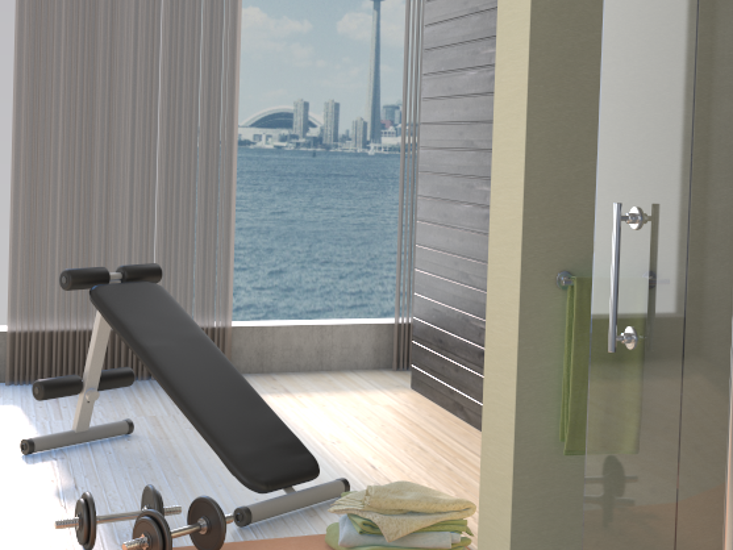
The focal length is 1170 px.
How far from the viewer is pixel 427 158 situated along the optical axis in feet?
19.5

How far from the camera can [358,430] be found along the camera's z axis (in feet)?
17.2

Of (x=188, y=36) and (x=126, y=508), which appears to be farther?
(x=188, y=36)

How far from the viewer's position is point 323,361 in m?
6.60

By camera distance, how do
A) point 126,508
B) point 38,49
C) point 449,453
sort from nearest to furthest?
1. point 126,508
2. point 449,453
3. point 38,49

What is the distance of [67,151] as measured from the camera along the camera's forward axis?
19.7 feet

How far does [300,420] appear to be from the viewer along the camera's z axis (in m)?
5.43

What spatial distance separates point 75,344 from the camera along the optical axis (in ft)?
20.2

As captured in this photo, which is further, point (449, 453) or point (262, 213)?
point (262, 213)

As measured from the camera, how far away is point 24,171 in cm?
597

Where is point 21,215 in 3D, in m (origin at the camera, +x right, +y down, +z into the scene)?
(-1.71, -0.31, 5.97)

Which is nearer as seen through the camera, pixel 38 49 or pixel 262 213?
pixel 38 49

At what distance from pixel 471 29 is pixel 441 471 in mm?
2052

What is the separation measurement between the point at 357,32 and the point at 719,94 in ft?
113

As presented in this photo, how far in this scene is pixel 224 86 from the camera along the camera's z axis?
20.3 ft

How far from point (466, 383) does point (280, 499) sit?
1613mm

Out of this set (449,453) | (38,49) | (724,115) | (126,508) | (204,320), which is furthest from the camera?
(204,320)

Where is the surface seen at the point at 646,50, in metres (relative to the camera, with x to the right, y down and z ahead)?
(0.55, -0.44, 2.25)

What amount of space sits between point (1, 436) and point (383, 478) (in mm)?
1668

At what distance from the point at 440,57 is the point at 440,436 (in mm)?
1878

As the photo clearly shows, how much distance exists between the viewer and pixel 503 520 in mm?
2873

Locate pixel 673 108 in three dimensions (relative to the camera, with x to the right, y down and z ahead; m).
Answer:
(0.58, -0.31, 2.16)

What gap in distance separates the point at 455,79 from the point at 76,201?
203 cm
